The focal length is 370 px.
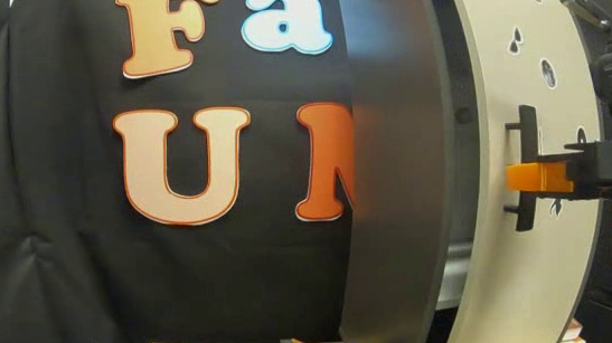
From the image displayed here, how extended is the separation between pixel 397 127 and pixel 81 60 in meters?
0.775

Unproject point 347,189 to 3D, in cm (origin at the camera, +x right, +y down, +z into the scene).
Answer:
(10.4, 4.8, 88.1)

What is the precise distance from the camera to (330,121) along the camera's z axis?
0.873 metres

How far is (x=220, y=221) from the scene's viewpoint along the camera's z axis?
0.830 meters

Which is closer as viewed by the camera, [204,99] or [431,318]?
[431,318]

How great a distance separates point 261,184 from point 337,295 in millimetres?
394

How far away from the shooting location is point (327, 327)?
35.66 inches

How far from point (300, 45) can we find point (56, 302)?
100.2 centimetres

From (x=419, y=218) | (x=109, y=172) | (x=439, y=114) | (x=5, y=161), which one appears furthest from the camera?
(x=109, y=172)

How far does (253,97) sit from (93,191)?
486mm

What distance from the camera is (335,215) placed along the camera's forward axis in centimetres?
88.0

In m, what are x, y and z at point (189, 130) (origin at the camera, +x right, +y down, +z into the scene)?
(-0.273, -0.114, 0.813)

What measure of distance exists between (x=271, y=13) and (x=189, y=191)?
0.574m

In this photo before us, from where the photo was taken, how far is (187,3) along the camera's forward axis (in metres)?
0.817

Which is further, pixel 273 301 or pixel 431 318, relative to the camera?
pixel 273 301

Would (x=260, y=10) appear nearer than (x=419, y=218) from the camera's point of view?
No

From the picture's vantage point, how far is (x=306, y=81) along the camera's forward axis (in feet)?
2.901

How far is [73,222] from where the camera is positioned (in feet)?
2.460

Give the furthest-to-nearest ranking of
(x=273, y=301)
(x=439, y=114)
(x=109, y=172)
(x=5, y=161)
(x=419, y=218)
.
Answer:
(x=273, y=301), (x=109, y=172), (x=5, y=161), (x=419, y=218), (x=439, y=114)

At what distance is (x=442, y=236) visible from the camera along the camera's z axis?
1.375 feet

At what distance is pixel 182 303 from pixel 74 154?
522 millimetres

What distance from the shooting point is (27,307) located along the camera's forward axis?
602mm

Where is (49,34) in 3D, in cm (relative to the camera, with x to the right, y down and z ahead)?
(-62.7, -43.4, 69.2)
